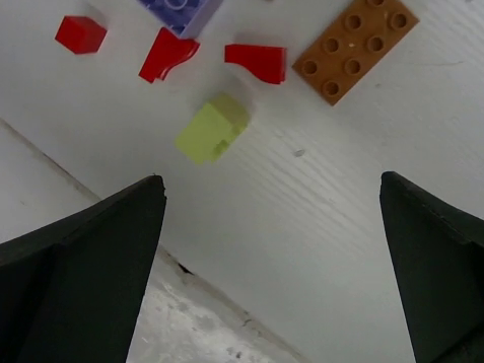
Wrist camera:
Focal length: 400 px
Prompt: Moving from the red lego at pixel (265,62) to the purple lego at pixel (184,0), does the horizontal pixel coordinate increase?
(A) yes
(B) no
Response: (B) no

Prompt: If this photo were flipped upside down, would the red lego at pixel (265,62) appear below the purple lego at pixel (184,0)?
(A) no
(B) yes
Response: (A) no

